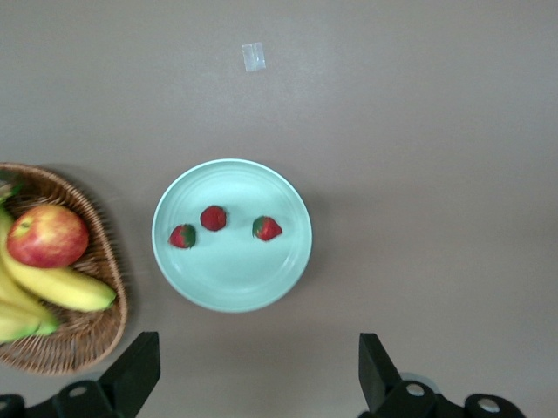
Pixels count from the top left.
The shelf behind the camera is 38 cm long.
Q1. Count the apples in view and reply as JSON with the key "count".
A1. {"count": 1}

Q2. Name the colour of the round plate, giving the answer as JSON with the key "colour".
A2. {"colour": "turquoise"}

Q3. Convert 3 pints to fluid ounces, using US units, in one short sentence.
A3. Three US pints is 48 US fluid ounces.

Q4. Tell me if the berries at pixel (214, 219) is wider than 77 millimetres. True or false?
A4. false

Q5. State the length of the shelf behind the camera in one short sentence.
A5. The shelf behind the camera is 38 cm long.

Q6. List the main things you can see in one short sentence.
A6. I can see a wicker basket with an apple and bananas, a plate with red berries, a small piece of clear tape and two black gripper fingers on a grey surface.

